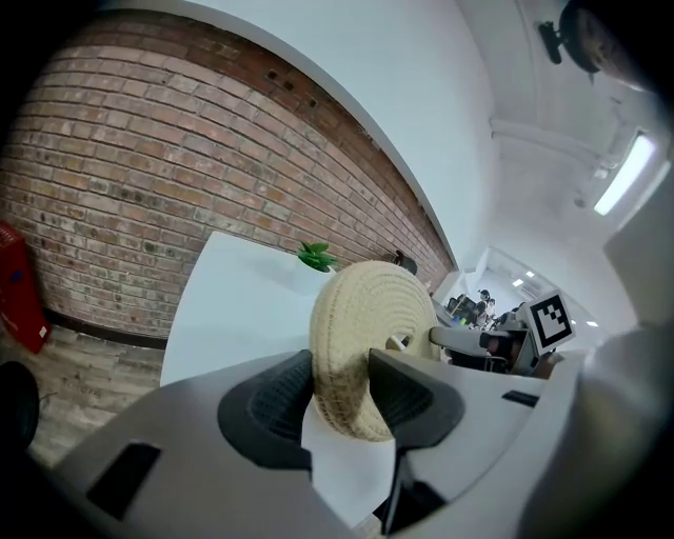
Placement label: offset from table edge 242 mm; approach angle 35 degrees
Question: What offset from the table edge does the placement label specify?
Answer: The label specifies an offset of 242 mm.

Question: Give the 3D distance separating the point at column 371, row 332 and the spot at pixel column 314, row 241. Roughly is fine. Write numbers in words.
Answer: Seventy-four centimetres.

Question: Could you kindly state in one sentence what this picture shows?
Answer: The picture shows a wide-angle view of a gripper holding a woven item over a white table in a room with a brick wall.

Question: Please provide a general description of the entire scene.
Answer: A gripper with dark, ridged fingers holds a cream-coloured woven object above a white table on which a small potted plant stands. A brick wall rises behind the table, and a second gripper-like device bearing a black-and-white square marker is visible on the right. A bright ceiling light and a cluttered area can be seen in the background.

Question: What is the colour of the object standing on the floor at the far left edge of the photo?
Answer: The object is red.

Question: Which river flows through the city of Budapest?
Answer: The Danube

